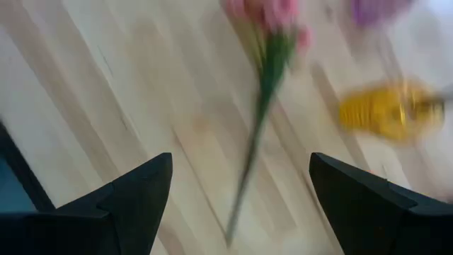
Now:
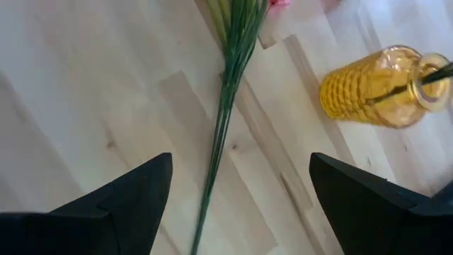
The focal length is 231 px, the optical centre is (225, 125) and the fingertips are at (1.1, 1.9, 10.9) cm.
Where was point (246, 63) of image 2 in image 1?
[278, 87]
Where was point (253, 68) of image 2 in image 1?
[284, 91]
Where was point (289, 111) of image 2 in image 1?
[312, 125]
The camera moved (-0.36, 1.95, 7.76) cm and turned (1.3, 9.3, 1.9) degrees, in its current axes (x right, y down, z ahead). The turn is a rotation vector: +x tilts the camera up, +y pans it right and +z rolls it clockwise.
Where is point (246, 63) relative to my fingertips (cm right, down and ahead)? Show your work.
Match in image 1: (278, 87)
Lens distortion: small
Without the rotation = (278, 87) rotated by (-1.3, -9.3, -1.9) degrees = (238, 92)
Parallax in y = 92 - 63 = 29 px
Pixels from centre = 92 - 125 = -33 px
Depth = (focal length * move down - pixels from centre * move ahead) / parallax = (231 * 1.95 - (-33) * 7.76) / 29 = (450.45 - (-256.08)) / 29 = 706.53 / 29 = 24.4 cm
Right of the camera = (x - centre x) * depth / focal length = (246 - 225) * 24.4 / 231 = 2.2 cm
Down from the camera = (y - centre y) * depth / focal length = (63 - 125) * 24.4 / 231 = -6.5 cm
From the fingertips = (right, down, depth) - fingertips = (2.2, -6.5, 24.4) - (1.1, 1.9, 10.9) = (1.1, -8.4, 13.5) cm
Between the fingers? no
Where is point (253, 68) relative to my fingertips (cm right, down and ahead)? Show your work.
Match in image 1: (284, 91)
Lens distortion: small
Without the rotation = (284, 91) rotated by (-1.3, -9.3, -1.9) degrees = (244, 96)
Parallax in y = 96 - 68 = 28 px
Pixels from centre = 96 - 125 = -29 px
Depth = (focal length * move down - pixels from centre * move ahead) / parallax = (231 * 1.95 - (-29) * 7.76) / 28 = (450.45 - (-225.04)) / 28 = 675.49 / 28 = 24.1 cm
Right of the camera = (x - centre x) * depth / focal length = (253 - 225) * 24.1 / 231 = 2.9 cm
Down from the camera = (y - centre y) * depth / focal length = (68 - 125) * 24.1 / 231 = -5.9 cm
From the fingertips = (right, down, depth) - fingertips = (2.9, -5.9, 24.1) - (1.1, 1.9, 10.9) = (1.8, -7.8, 13.2) cm
Between the fingers? no
